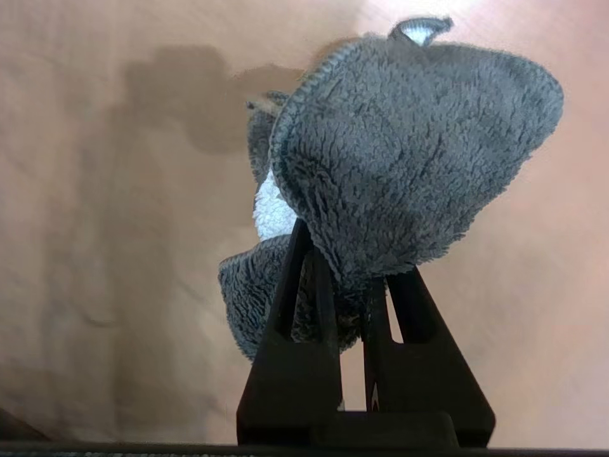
Of point (x=15, y=372) and point (x=105, y=46), the one nearer the lens is point (x=105, y=46).
Of point (x=141, y=221) and point (x=83, y=115), the one nearer the lens is point (x=83, y=115).
Of point (x=118, y=397) and point (x=102, y=132), the one nearer the lens is point (x=102, y=132).
Seen from the camera, point (x=183, y=33) lies at a depth of 24.4 centimetres.
From point (x=15, y=372) to point (x=118, y=397) it is 9.4 centimetres.
